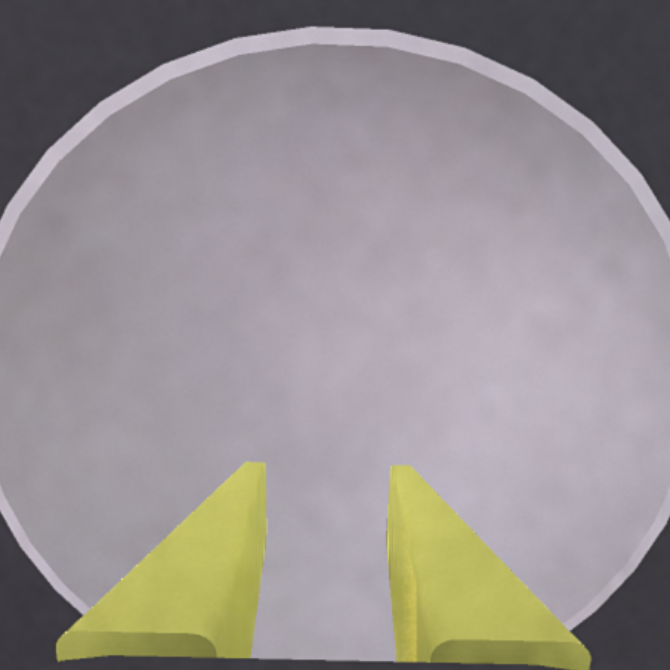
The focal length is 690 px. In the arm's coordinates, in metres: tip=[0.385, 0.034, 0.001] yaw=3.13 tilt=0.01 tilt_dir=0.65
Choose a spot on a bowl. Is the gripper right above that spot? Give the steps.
Bowl: at (336, 329)
Where the gripper would land: (332, 332)
Error right in the picture ~ 0.001 m
Error up in the picture ~ 0.001 m
Picture right, in the arm's axes = (cos(yaw), sin(yaw)) = (cos(3.13), sin(3.13)) = (-1.000, 0.012)
Picture up, in the arm's axes = (-sin(yaw), cos(yaw)) = (-0.012, -1.000)
Move = error right * picture right + error up * picture up = 0.001 * (-1.000, 0.012) + 0.001 * (-0.012, -1.000) = (-0.001, -0.001) m
New position = tip + move = (0.385, 0.034) + (-0.001, -0.001) = (0.384, 0.033) m
Distance to move = sqrt((-0.001)**2 + (-0.001)**2) = 0.001 m
Lined up (within 0.02 m)? 0.001 < 0.02, so yes
